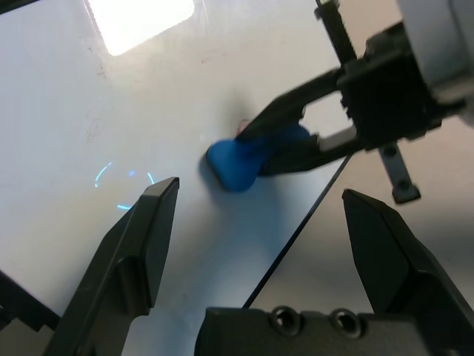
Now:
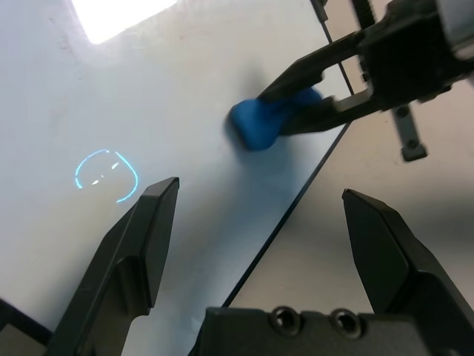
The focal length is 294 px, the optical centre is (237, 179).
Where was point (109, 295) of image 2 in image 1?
on the gripper
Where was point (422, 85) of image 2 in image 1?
[410, 122]
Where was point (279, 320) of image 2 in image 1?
on the gripper
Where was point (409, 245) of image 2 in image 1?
on the gripper
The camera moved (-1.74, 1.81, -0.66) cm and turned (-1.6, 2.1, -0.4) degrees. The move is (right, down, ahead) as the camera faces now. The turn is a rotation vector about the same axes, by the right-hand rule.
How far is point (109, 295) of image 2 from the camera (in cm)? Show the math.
Same point in image 1: it moves with the camera, so can't triangulate
Depth by eye ≈ 7.0 cm
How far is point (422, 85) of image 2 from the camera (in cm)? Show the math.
Same point in image 1: (410, 122)
Lens distortion: small
Corrected for the turn = (410, 122) rotated by (1.6, -2.1, 0.4) degrees = (397, 116)
Parallax in y = 116 - 85 = 31 px
Pixels from centre = 116 - 179 = -63 px
Depth = (focal length × move down - pixels from centre × move ahead) / parallax = (294 × 1.81 - (-63) × (-0.66)) / 31 = (532.14 - 41.58) / 31 = 490.56 / 31 = 15.8 cm
